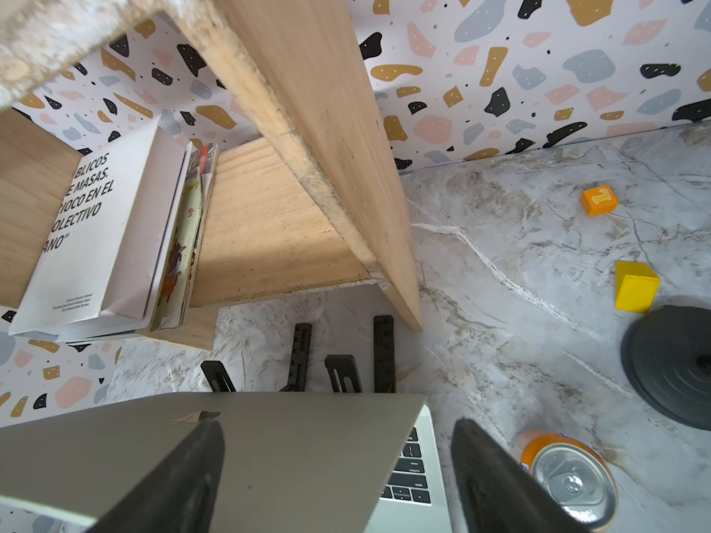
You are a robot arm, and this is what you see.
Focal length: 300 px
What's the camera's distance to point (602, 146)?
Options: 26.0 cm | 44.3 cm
44.3 cm
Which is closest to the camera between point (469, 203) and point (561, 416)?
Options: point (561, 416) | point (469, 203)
point (561, 416)
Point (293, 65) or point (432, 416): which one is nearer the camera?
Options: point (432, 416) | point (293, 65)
point (293, 65)
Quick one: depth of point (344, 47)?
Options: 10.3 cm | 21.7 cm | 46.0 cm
21.7 cm
